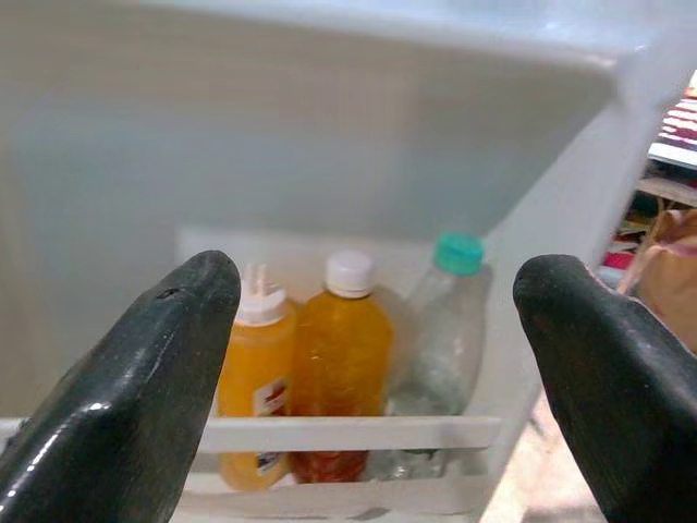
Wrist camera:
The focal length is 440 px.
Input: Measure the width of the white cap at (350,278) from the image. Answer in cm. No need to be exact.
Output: About 3 cm across.
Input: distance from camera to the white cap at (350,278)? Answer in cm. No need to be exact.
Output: Depth: 24 cm.
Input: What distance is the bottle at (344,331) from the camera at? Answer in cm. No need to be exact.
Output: Roughly 25 cm.
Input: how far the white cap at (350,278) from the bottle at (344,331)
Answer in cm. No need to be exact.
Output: Just about 3 cm.
